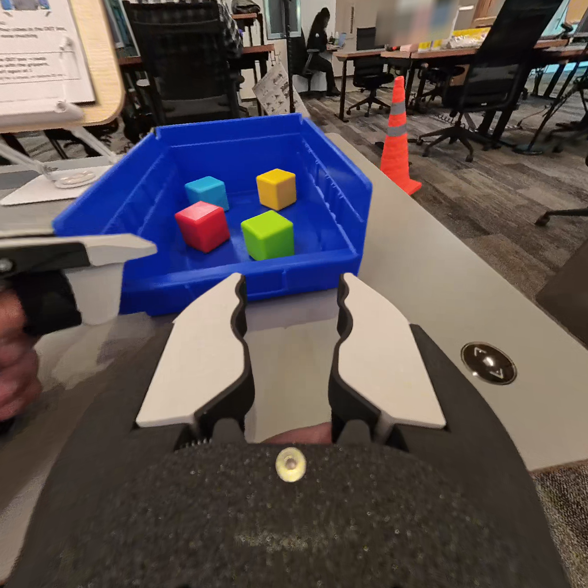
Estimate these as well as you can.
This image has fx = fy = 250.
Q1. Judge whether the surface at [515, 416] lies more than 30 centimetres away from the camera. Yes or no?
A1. No.

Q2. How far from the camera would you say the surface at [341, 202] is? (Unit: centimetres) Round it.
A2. 22 centimetres.

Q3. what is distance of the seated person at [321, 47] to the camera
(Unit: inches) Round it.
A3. 183 inches.

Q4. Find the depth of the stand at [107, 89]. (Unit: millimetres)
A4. 360 millimetres.

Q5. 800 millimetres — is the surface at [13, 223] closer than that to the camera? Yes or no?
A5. Yes.

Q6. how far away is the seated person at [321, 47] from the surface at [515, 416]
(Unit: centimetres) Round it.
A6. 654 centimetres.

